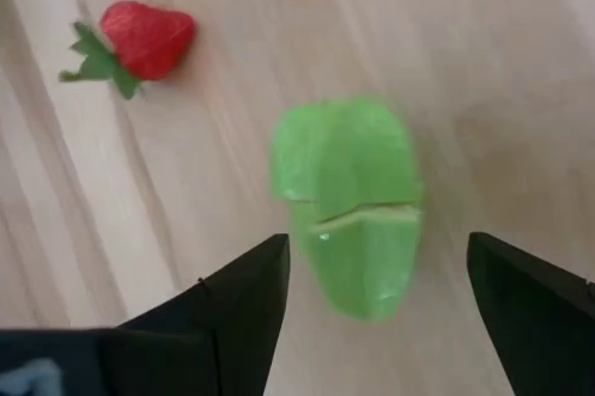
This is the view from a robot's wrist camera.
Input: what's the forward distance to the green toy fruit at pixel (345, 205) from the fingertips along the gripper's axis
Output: Something like 0.006 metres.
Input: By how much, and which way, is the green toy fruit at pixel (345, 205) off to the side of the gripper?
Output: It's 0.009 metres left.
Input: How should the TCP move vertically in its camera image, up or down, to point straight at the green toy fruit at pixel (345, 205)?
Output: It has to go up to point at the green toy fruit at pixel (345, 205).
